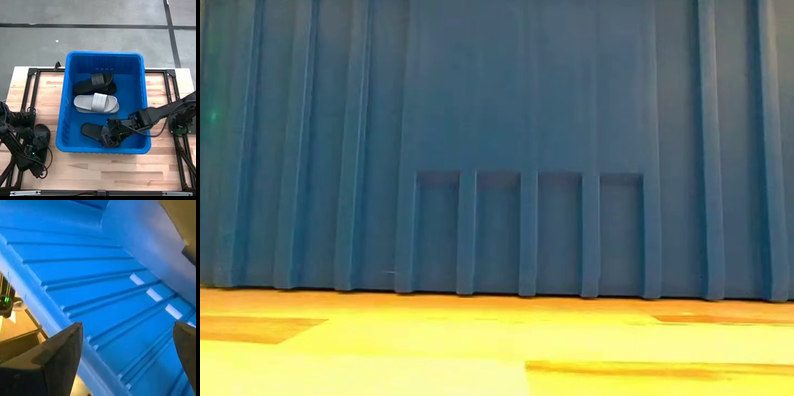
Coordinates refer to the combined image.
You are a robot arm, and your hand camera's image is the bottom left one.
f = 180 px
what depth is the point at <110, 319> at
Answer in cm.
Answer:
15.5
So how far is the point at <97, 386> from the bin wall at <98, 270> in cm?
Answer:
13.2
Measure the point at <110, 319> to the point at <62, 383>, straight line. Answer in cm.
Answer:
8.5
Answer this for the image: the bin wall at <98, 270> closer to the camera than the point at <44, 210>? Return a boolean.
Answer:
true
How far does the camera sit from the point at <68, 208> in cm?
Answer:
26.9
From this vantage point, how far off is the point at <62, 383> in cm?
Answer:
7.6
